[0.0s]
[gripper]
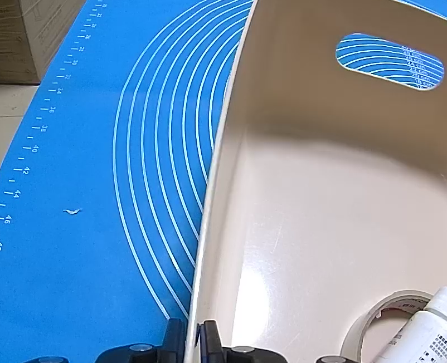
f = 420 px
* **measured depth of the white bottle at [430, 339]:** 18.0cm
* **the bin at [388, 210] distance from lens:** 27.6cm
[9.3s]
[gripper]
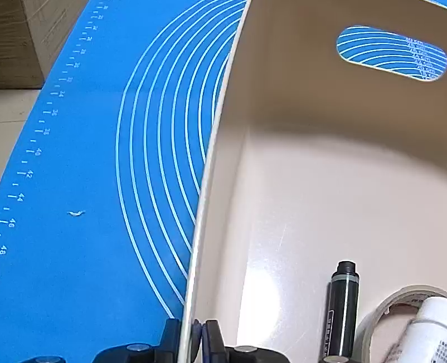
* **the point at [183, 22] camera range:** 38.0cm
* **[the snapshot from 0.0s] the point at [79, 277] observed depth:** 22.3cm
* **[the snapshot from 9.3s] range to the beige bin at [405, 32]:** 24.1cm
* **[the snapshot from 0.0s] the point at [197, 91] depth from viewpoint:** 32.5cm
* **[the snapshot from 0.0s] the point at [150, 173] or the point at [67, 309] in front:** The point at [67, 309]
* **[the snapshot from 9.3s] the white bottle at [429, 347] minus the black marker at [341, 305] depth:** -3.7cm
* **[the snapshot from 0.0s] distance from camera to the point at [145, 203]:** 25.8cm
